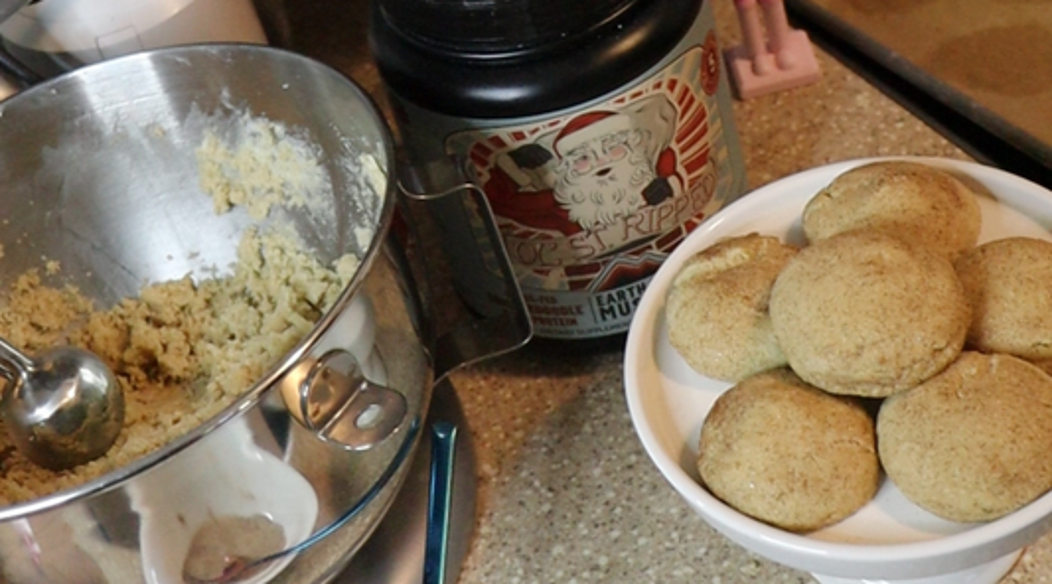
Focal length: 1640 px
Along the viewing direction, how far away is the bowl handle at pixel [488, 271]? 70.3 centimetres.
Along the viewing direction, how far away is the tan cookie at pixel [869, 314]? 55.2 centimetres.
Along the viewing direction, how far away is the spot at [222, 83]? 71.1 centimetres.
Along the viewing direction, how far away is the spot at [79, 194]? 74.8 centimetres.
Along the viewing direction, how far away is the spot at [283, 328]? 70.0 centimetres.
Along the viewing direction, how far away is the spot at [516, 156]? 64.4 centimetres.
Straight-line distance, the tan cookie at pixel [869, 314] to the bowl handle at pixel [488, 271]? 20.1 centimetres.
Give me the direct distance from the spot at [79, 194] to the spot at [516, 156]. 22.6 centimetres.
